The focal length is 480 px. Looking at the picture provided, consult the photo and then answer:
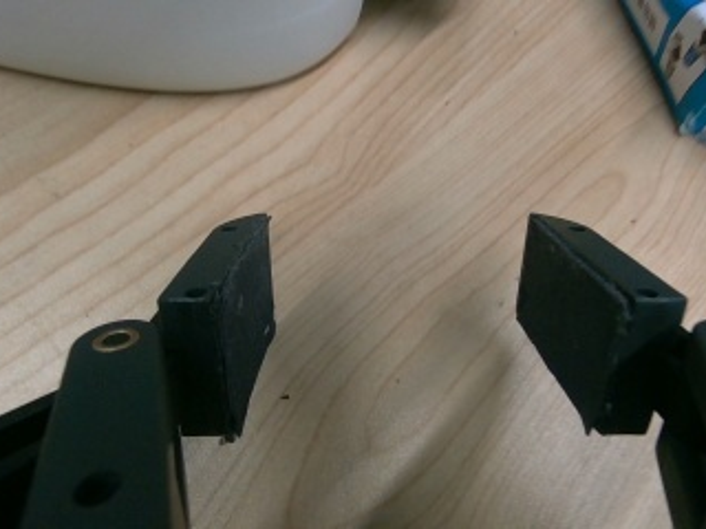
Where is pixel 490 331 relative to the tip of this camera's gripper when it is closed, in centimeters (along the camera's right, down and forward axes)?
(2.0, 1.4, 0.2)

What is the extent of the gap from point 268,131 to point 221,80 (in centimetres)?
2.1

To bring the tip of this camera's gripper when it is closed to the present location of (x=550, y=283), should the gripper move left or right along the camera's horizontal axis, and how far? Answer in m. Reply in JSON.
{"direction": "right", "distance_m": 0.024}

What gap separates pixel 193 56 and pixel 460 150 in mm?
81

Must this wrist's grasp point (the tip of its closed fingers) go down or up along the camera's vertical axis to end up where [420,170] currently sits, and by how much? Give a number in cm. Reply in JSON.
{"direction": "up", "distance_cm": 2.9}

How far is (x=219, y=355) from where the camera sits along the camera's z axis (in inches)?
2.84

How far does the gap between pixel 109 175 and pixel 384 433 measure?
0.327 feet

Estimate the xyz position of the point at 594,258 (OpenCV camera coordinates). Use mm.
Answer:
(39, -1, 77)

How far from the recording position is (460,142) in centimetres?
14.1

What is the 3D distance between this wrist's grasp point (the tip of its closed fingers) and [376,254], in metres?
0.01

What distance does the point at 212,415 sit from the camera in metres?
0.07

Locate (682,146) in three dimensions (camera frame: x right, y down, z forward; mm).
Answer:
(101, -36, 144)

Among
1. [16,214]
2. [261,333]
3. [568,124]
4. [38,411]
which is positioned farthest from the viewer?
[568,124]

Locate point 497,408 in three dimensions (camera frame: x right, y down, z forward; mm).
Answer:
(32, 32, 105)

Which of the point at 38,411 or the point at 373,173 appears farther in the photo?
the point at 373,173

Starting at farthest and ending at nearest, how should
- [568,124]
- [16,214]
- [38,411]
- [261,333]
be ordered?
1. [568,124]
2. [16,214]
3. [261,333]
4. [38,411]

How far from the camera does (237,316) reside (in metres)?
0.08

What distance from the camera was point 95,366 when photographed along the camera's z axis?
0.06 meters

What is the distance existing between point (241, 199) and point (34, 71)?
0.261 feet

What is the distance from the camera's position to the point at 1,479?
6.1cm

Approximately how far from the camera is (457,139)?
14.2 cm

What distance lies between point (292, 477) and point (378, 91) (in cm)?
11.3

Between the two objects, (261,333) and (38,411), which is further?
(261,333)

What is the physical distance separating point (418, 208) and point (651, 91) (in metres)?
0.10

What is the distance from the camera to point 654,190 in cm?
13.5

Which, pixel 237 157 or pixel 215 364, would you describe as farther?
pixel 237 157

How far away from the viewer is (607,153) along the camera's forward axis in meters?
0.14
